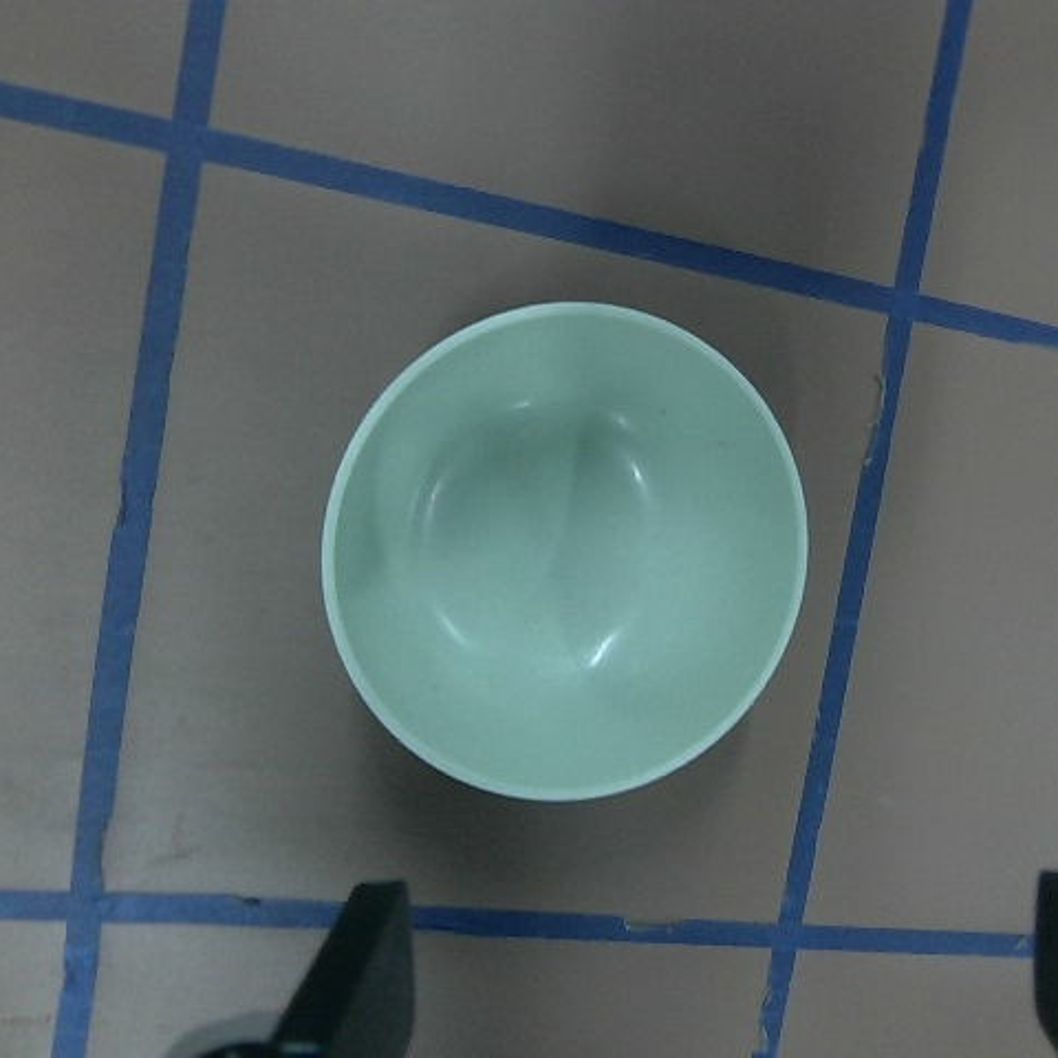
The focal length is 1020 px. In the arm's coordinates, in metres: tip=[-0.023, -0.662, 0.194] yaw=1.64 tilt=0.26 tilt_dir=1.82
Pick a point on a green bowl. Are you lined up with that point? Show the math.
Green bowl: pixel (565, 534)
Spot straight below the gripper: (542, 678)
Gap right in the picture ≈ 0.010 m
Gap up in the picture ≈ 0.045 m
Picture right, in the arm's axes = (cos(yaw), sin(yaw)) = (cos(1.64), sin(1.64)) = (-0.069, 0.998)
Picture up, in the arm's axes = (-sin(yaw), cos(yaw)) = (-0.998, -0.069)
Move = gap right * picture right + gap up * picture up = 0.010 * (-0.069, 0.998) + 0.045 * (-0.998, -0.069) = (-0.046, 0.007) m
Goal = tip + move = (-0.023, -0.662) + (-0.046, 0.007) = (-0.069, -0.655) m
Length of the move = sqrt((-0.046)^2 + 0.007^2) = 0.047 m
Lined up (within 0.02 m)? 0.047 >= 0.02, so no
